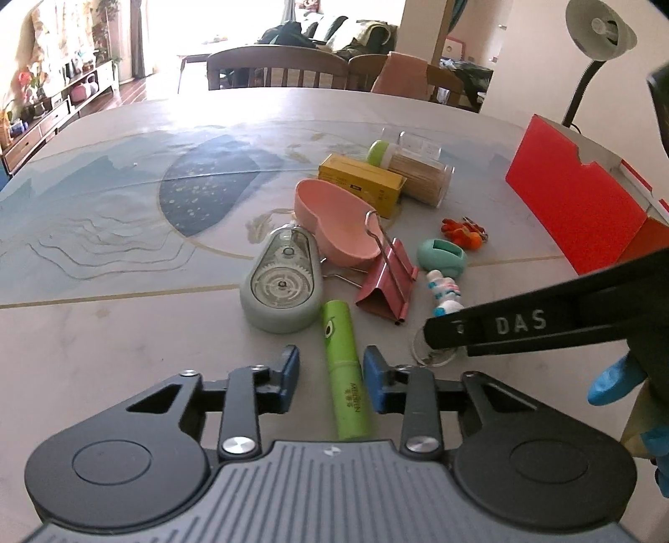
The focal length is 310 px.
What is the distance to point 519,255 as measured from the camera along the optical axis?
26.4cm

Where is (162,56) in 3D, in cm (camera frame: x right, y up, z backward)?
(-250.4, 328.4, -328.2)

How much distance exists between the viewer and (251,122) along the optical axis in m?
0.376

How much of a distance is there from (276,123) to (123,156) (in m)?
0.206

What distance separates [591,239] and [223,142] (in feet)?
1.389

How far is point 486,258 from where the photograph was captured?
0.822 feet

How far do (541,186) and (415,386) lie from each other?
0.342 meters

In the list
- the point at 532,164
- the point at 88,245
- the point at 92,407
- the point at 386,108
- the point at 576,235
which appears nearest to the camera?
the point at 92,407

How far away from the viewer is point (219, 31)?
3.191m

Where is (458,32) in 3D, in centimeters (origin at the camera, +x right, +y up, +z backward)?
(208.1, 397.6, -359.3)

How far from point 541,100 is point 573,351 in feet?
3.334

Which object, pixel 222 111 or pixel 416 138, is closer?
pixel 416 138

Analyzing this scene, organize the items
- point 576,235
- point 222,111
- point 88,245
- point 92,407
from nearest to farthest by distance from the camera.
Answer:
1. point 92,407
2. point 88,245
3. point 576,235
4. point 222,111

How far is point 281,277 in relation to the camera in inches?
7.47

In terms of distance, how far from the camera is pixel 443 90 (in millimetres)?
961

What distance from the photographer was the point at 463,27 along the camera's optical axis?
11.403 feet

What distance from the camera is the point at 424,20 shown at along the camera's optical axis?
146.6cm

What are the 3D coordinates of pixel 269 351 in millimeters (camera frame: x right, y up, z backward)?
(-35, -42, -171)

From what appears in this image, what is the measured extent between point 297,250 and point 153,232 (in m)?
0.123

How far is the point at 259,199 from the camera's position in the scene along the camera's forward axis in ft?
0.861

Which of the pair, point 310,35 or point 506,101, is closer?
point 506,101

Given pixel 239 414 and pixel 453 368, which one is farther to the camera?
pixel 453 368

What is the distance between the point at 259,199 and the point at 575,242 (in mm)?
328
